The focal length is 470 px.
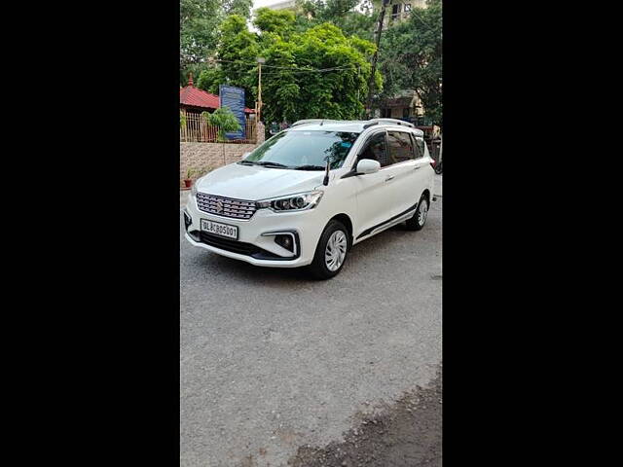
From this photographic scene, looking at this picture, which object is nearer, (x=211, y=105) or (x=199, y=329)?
(x=199, y=329)

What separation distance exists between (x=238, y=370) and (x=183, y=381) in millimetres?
350

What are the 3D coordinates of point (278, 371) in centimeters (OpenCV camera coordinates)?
(-21, 89, 307)

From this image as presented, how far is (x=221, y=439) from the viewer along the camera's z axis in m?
2.39

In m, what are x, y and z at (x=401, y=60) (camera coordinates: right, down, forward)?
(5.12, -9.83, 26.91)

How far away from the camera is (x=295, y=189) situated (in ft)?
15.2

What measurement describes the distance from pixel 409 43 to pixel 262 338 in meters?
26.2

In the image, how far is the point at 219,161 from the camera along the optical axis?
46.6 ft

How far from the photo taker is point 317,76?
18.6m

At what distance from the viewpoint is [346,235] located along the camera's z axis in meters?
5.11

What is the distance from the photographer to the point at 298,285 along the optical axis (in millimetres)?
4758

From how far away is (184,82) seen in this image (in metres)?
23.2

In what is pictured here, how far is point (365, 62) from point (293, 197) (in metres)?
16.3

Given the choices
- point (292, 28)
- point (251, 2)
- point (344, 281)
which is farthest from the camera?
point (251, 2)

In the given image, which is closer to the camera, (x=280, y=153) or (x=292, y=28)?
(x=280, y=153)

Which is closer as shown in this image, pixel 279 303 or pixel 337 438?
pixel 337 438

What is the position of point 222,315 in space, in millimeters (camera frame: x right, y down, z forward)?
(-749, 692, 3979)

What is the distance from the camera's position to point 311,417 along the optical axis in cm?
257

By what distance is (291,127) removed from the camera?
6281mm

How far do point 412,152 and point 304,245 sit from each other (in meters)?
3.12

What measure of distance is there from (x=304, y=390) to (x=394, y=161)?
4.03 m

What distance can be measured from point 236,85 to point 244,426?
19046 mm

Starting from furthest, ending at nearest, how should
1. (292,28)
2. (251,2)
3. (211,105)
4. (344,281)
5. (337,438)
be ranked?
(251,2), (292,28), (211,105), (344,281), (337,438)
